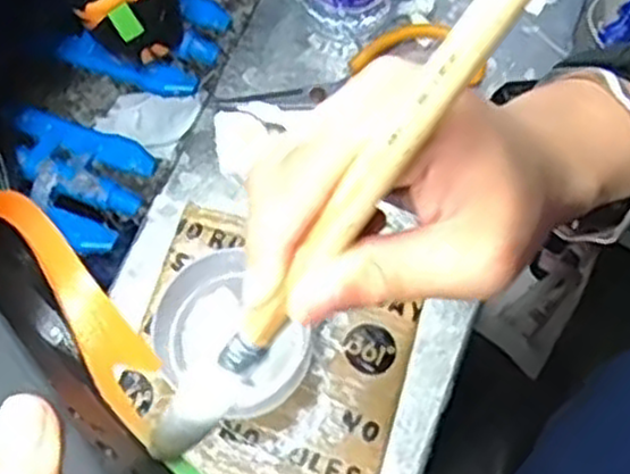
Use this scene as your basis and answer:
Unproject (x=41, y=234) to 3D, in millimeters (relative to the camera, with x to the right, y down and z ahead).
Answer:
(-100, -1, 308)

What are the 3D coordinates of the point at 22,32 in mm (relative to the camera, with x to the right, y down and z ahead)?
(-245, -171, 699)

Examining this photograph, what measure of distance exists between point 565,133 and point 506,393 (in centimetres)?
102.8

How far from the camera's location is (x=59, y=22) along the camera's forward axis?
70.6 centimetres

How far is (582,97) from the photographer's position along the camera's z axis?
0.278 meters

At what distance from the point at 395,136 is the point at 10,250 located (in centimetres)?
16.6

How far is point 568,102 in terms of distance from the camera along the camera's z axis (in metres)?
0.277

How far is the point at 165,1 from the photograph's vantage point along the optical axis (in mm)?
671

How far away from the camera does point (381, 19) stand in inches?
26.19

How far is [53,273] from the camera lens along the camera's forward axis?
31.2 centimetres

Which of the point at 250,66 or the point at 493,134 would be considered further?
the point at 250,66

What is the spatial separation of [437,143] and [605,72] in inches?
3.81

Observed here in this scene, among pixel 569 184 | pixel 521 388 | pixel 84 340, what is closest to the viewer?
pixel 569 184

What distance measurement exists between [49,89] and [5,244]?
0.509 metres

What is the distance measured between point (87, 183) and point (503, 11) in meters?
0.509

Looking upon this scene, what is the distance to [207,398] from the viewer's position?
260 millimetres

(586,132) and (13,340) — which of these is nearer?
(13,340)

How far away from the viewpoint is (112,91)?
0.786m

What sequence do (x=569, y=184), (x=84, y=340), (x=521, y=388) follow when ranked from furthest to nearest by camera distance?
(x=521, y=388), (x=84, y=340), (x=569, y=184)

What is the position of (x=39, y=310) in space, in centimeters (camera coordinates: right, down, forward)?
(-10.0, 2.7, 30.7)

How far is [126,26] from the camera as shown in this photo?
591mm

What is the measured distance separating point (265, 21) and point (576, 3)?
0.846 ft
